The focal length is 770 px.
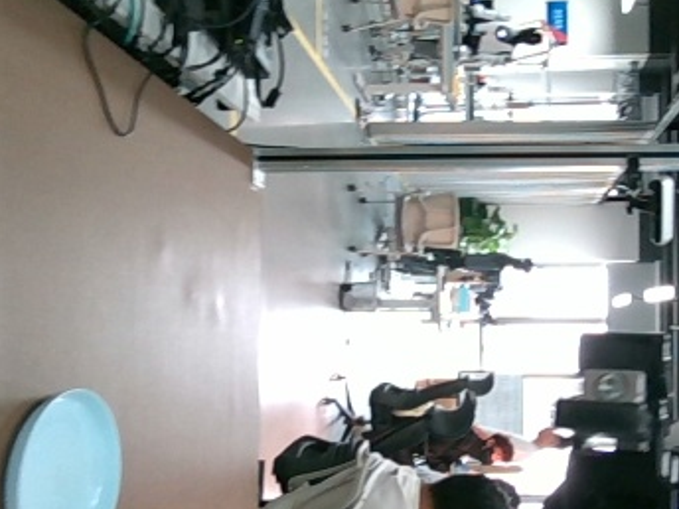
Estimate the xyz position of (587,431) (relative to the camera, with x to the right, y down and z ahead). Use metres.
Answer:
(0.085, 0.061, 0.251)

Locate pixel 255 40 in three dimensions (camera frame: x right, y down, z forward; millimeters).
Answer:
(-133, -349, 1322)

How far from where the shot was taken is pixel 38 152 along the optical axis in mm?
817

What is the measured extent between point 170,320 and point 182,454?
0.200m

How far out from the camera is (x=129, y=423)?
3.194 feet

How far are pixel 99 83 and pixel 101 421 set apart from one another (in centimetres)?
38.8

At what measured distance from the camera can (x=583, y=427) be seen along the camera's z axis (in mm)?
253

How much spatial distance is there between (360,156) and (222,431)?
0.546 metres

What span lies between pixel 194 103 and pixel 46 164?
475 millimetres

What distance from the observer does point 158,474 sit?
104.8 centimetres

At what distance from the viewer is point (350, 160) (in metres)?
1.438

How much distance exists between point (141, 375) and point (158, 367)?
49 mm

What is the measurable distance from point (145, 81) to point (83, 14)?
0.468ft

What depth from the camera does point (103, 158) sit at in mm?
947

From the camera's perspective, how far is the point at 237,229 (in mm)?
1412

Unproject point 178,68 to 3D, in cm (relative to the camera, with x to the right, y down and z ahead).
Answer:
(-22.8, -26.7, 117.5)

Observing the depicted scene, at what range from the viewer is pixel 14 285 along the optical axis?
2.518 feet

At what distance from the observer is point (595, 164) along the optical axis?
4.437ft
